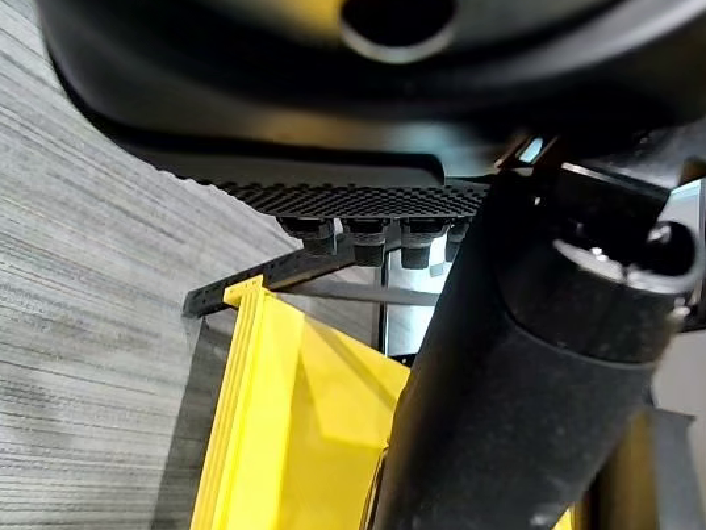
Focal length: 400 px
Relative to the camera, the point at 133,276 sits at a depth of 66.0 cm.
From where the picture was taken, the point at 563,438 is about 6.2 cm away.
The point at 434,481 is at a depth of 7.4 cm.
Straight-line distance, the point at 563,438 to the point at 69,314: 67.4 cm.
